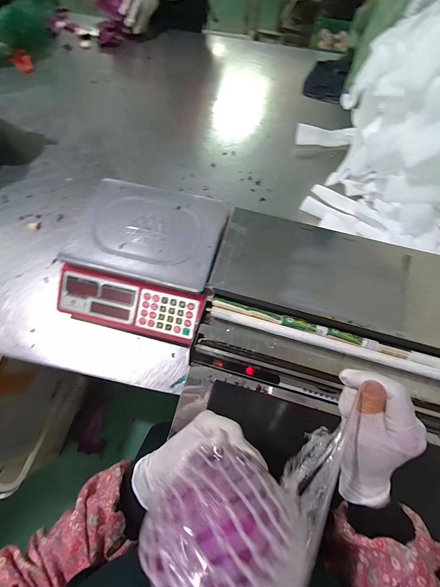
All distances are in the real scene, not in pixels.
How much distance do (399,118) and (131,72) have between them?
3.151ft

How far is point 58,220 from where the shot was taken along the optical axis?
676 mm

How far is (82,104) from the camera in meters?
0.827

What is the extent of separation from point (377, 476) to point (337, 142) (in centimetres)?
80.3

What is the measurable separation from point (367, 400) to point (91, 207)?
0.578 meters

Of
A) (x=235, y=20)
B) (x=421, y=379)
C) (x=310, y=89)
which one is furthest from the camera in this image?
(x=235, y=20)

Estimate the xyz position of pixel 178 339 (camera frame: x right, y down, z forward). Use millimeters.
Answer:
(-83, 90, 533)

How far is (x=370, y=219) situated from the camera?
25.12 inches

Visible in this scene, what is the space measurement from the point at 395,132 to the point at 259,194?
315 mm

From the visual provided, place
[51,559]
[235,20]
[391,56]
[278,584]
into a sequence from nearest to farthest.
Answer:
[278,584] → [51,559] → [391,56] → [235,20]

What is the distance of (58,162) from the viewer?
74.2cm

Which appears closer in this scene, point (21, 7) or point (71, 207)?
point (71, 207)

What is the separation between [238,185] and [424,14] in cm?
49.0

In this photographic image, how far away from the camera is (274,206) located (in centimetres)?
70.8

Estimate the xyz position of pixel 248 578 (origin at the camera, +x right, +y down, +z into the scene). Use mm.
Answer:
(15, 153, 145)

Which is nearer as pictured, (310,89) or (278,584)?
(278,584)

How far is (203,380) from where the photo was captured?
448 mm

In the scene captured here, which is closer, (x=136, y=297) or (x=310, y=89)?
(x=136, y=297)

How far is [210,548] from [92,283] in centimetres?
49.4

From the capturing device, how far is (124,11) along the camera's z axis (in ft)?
2.960

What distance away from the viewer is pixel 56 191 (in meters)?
0.704

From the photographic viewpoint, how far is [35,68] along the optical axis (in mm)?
913

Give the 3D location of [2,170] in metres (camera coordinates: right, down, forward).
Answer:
(-0.586, -0.331, 0.722)
